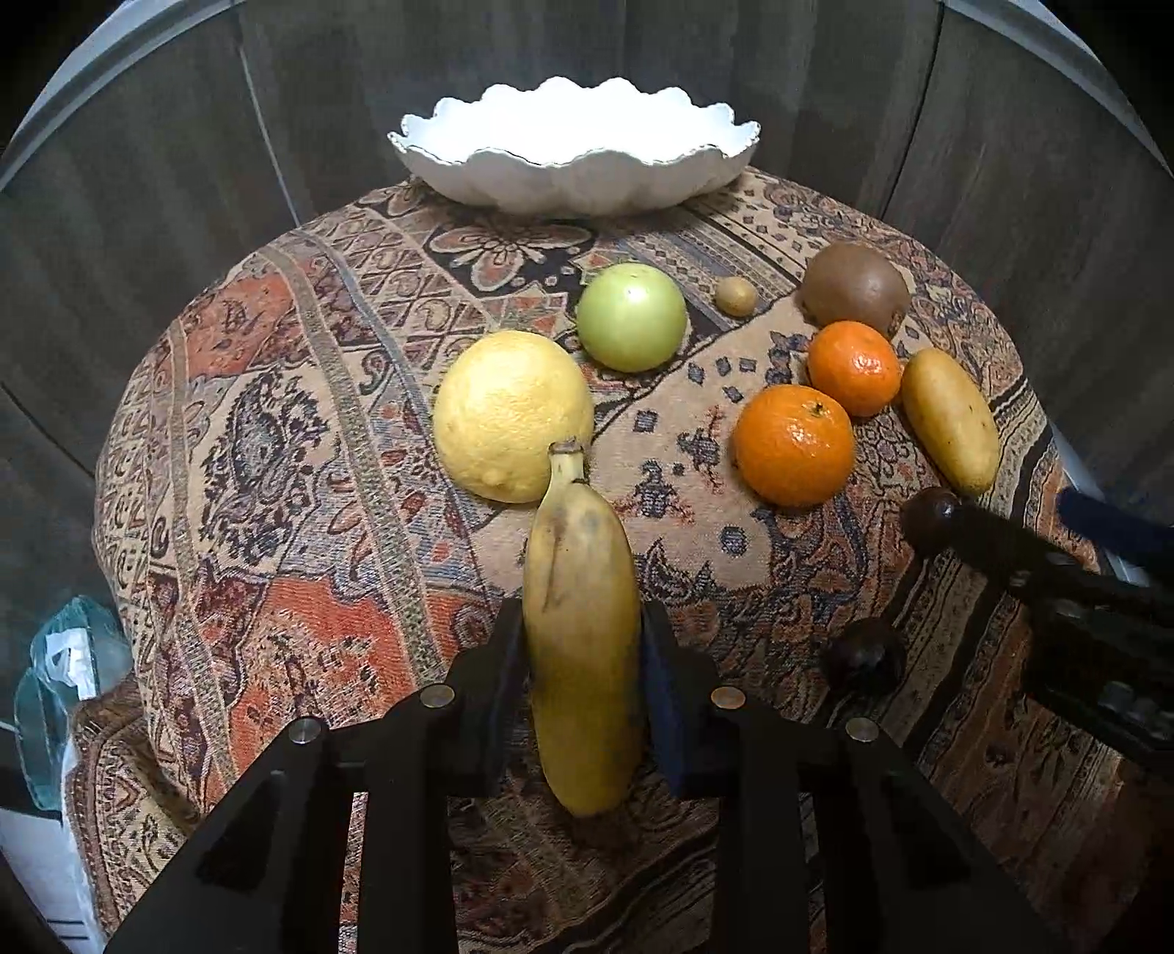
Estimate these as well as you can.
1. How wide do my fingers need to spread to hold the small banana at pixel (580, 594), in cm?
2.7 centimeters
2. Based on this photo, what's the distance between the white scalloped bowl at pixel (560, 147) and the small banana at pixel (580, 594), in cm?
40.2 centimeters
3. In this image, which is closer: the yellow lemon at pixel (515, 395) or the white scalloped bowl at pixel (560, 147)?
The yellow lemon
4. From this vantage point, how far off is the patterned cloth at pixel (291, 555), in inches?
5.9 inches
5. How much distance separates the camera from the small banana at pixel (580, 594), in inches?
4.0 inches
